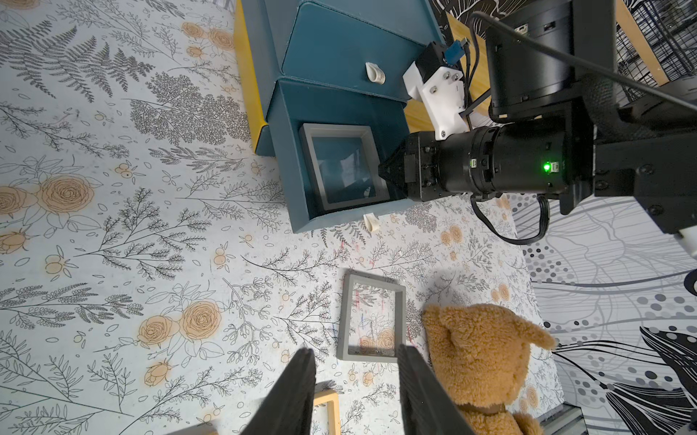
The horizontal offset in the image from the tool tip to the grey box seen at (372, 319) is 0.031 m to the right.
Along the gripper's pointing direction, the grey box seen at (372, 319) lies ahead of the fingertips by 0.213 m.
